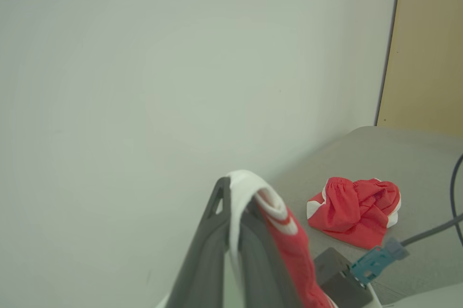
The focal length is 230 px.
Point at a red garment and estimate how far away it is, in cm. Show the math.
Location: (360, 203)
Edge pixels: (340, 240), (363, 180)
Size in pixels = √((363 - 340)² + (240 - 180)²) = 64 px
Real size ≈ 12.7 cm
Depth = focal length · real size / size in pixels = 230 · 12.7 / 64 = 45.6 cm
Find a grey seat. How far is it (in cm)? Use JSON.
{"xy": [404, 157], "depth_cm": 76.5}
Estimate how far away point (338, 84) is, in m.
1.09
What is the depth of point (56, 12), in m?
0.33
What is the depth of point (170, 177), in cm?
55.5
